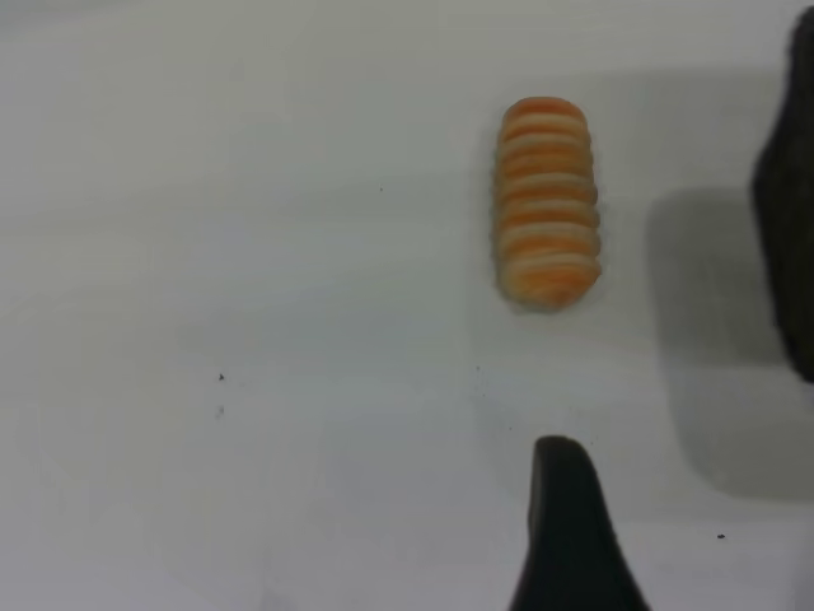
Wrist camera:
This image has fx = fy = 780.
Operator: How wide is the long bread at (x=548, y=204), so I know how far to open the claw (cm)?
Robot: roughly 6.6cm
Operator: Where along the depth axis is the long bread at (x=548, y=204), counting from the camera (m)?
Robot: roughly 0.479m
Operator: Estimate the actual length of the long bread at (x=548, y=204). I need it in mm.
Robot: roughly 145mm
